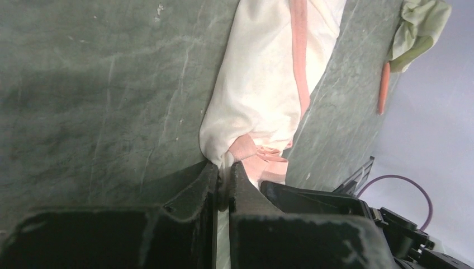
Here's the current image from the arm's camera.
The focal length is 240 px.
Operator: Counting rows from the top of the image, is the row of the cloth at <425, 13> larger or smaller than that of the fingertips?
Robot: smaller
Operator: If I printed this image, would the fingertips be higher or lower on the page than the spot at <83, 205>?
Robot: higher
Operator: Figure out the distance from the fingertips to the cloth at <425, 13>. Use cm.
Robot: 42
